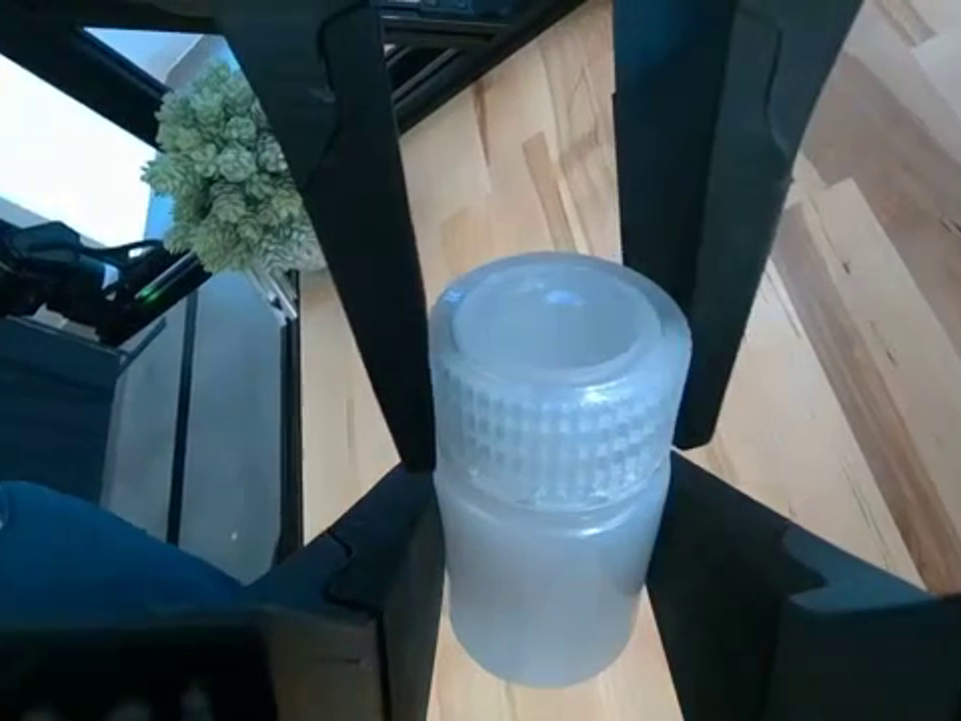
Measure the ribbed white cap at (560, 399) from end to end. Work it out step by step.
Real span ≈ 3.4 cm
Endpoints: (560, 253), (560, 509)
Span in the image = 509 - 253 = 256 px
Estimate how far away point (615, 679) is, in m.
0.272
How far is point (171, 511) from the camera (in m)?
2.044
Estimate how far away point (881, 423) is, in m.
0.247
